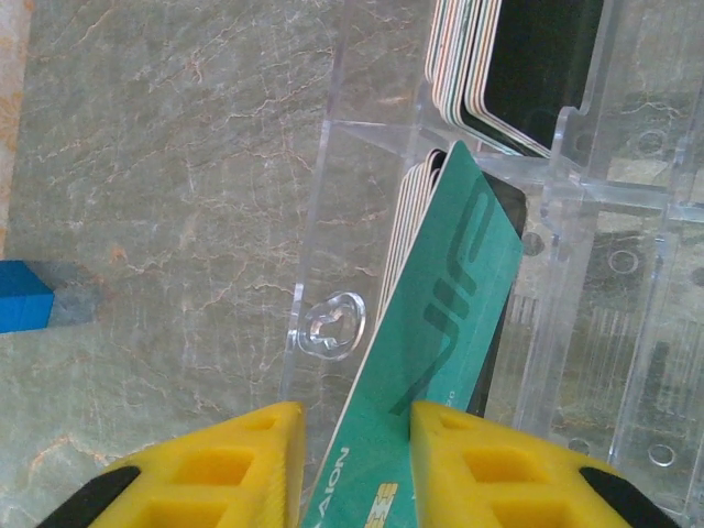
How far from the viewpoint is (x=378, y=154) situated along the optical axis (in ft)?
0.66

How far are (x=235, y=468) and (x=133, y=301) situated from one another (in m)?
0.26

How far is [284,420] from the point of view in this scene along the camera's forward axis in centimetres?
7.9

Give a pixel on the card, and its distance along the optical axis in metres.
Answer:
(451,352), 0.094 metres

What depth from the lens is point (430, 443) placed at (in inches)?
2.83

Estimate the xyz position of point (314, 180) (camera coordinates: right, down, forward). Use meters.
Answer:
(-0.021, -0.040, 0.218)

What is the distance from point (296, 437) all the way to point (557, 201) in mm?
131

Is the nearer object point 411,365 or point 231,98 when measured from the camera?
point 411,365

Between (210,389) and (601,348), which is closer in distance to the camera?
(601,348)

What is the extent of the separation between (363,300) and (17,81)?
39.3cm

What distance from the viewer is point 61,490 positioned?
33.5 cm

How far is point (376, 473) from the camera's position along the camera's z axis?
0.09 metres

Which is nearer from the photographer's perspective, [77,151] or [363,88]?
[363,88]

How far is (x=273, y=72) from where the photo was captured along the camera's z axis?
0.764 ft

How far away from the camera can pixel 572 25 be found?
101mm

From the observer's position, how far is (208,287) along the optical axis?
0.26 m

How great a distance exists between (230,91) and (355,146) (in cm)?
9.4

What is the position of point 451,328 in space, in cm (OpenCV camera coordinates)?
(2.0, 1.4, 9.1)
